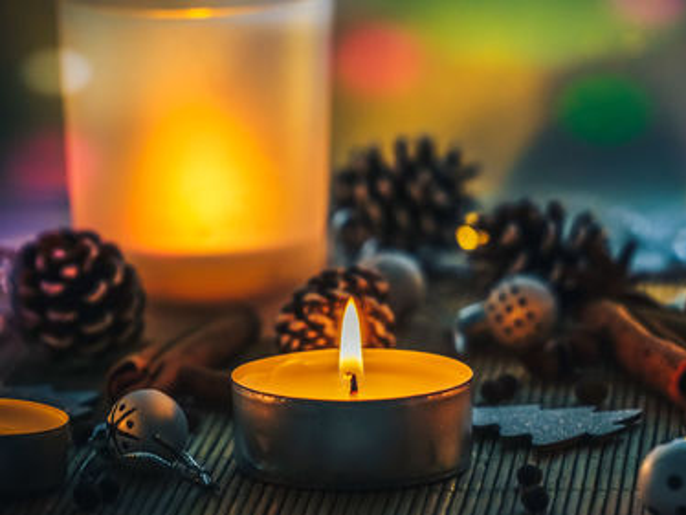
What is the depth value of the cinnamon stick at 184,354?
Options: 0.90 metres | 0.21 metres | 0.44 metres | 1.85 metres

0.44 metres

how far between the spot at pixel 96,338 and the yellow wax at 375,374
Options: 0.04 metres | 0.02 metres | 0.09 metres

0.09 metres

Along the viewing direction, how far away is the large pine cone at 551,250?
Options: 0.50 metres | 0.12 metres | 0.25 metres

0.50 metres

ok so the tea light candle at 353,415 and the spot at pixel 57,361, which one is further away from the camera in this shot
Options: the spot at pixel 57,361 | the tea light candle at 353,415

the spot at pixel 57,361

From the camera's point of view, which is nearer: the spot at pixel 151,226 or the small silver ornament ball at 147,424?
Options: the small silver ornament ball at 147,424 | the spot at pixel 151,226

the small silver ornament ball at 147,424

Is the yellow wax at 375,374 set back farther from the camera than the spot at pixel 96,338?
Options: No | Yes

No

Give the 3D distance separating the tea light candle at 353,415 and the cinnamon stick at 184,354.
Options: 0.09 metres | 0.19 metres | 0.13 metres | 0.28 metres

0.09 metres

